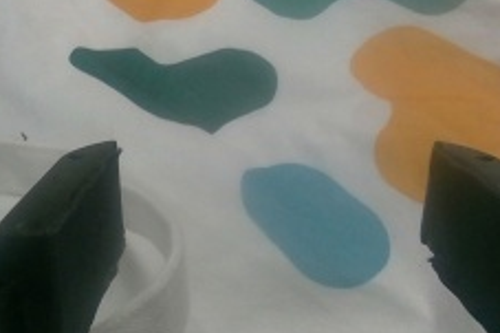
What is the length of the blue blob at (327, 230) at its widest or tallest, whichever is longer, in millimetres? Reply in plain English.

The real-world length of the blue blob at (327, 230) comes to approximately 68 millimetres.

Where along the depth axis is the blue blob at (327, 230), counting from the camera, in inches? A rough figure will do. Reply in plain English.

The distance between the lens and the blue blob at (327, 230) is 8 inches.

